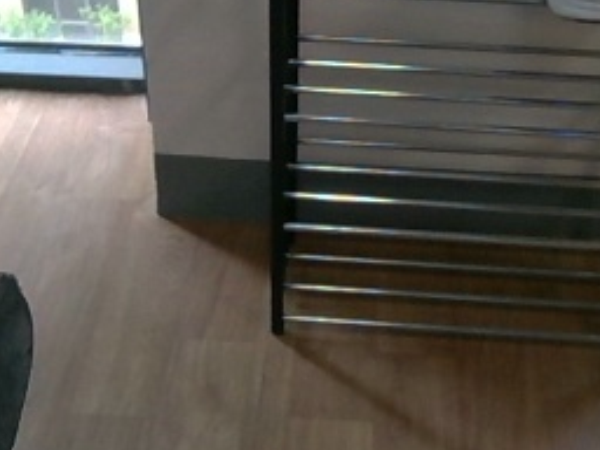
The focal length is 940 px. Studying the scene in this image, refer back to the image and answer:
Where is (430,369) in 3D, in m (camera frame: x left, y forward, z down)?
(-0.152, 1.117, 0.165)

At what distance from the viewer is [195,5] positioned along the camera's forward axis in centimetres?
111.6

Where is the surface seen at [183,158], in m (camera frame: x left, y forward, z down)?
(0.156, 1.267, -0.092)

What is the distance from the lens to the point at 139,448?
1.040m

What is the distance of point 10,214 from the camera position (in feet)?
4.490

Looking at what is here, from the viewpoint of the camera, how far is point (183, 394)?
109.5 cm

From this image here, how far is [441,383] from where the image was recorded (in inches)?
43.39

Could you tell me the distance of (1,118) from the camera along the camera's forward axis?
157.1 cm

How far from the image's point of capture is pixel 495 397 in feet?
3.567

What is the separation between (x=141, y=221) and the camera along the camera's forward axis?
1346 mm

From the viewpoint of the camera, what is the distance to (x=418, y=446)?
1.039 m

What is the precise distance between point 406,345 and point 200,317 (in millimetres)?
256

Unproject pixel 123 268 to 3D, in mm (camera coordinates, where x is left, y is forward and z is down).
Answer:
(236, 1269, 55)

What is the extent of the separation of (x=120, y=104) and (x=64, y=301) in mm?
487
